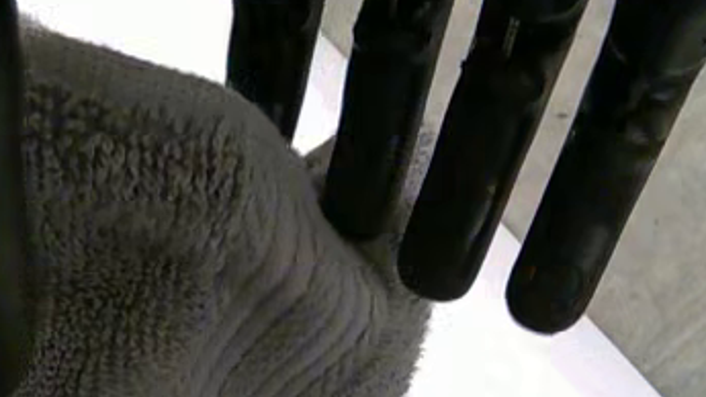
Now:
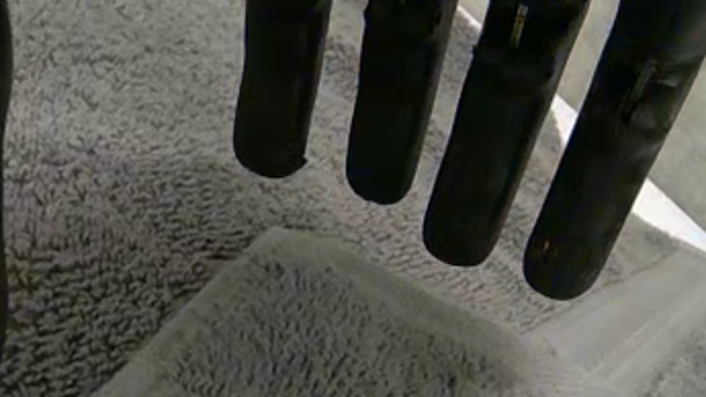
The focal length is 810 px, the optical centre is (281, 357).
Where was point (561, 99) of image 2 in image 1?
[626, 358]
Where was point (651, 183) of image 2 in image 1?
out of view
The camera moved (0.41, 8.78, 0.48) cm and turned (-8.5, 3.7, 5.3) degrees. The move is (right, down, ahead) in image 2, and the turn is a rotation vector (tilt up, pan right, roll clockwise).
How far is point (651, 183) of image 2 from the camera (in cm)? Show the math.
Match in image 1: out of view, so can't triangulate
Depth ≈ 60.3 cm
